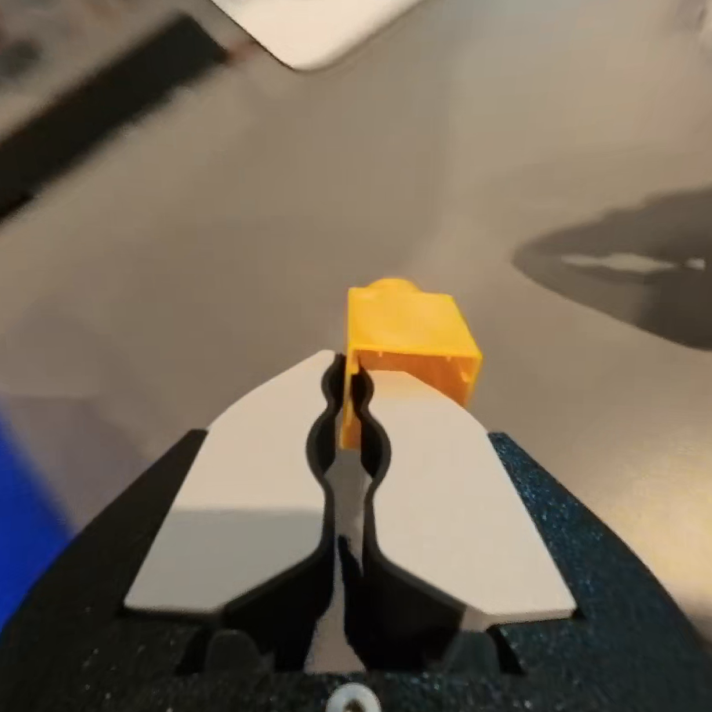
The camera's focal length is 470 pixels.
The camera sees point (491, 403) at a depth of 0.238m.
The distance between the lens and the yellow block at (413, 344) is 0.113m.
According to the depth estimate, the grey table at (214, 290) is 0.307m from the camera.
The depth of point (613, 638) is 0.059m.
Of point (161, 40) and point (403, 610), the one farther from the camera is point (161, 40).
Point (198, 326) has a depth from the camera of 0.297m.
